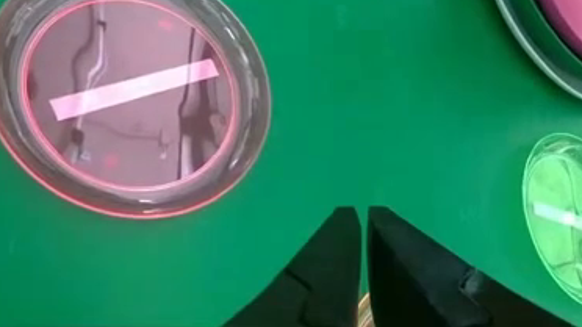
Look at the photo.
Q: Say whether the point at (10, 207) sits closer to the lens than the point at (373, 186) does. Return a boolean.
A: true
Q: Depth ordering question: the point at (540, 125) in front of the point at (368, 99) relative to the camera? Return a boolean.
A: false
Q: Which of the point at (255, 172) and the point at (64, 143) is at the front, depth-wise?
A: The point at (64, 143) is closer to the camera.
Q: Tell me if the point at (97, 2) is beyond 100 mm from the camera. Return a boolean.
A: true
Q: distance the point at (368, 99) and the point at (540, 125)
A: They're about 195 mm apart.
